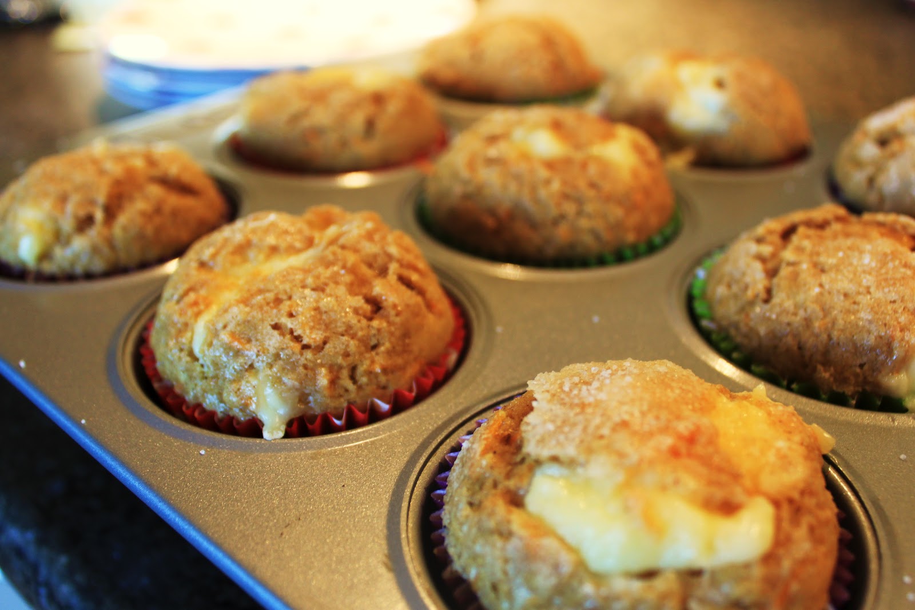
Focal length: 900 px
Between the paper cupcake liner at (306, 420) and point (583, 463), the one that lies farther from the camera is the paper cupcake liner at (306, 420).
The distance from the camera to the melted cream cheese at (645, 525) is 13.9 centimetres.
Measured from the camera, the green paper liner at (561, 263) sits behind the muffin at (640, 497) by 10.4 centimetres.
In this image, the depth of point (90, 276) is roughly 23.9 centimetres.
